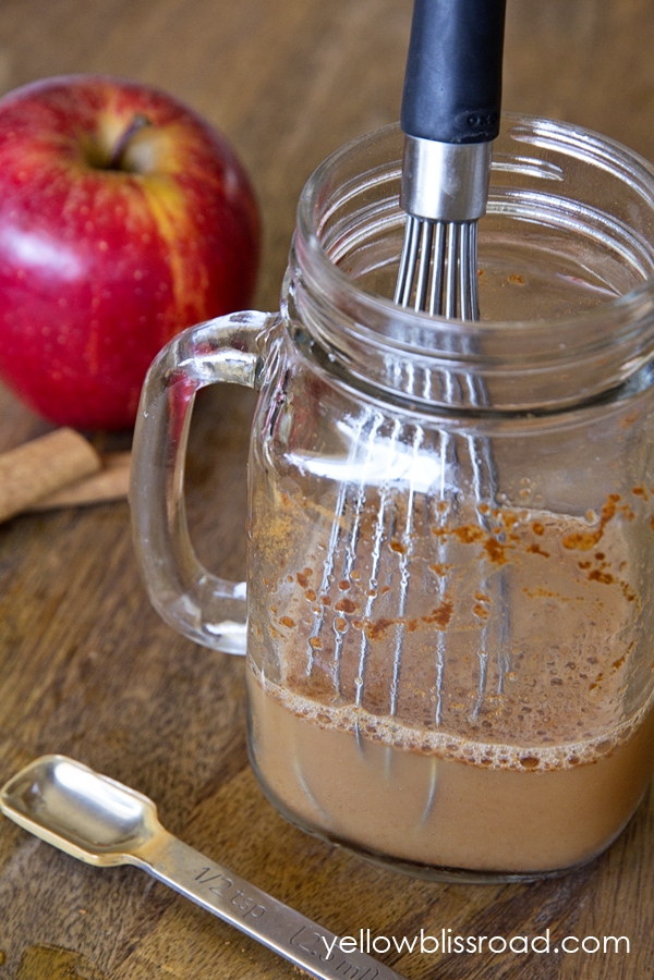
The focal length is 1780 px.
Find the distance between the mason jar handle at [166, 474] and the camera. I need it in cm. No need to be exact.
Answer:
approx. 32 centimetres
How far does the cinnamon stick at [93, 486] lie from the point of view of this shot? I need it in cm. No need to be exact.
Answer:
approx. 39 centimetres
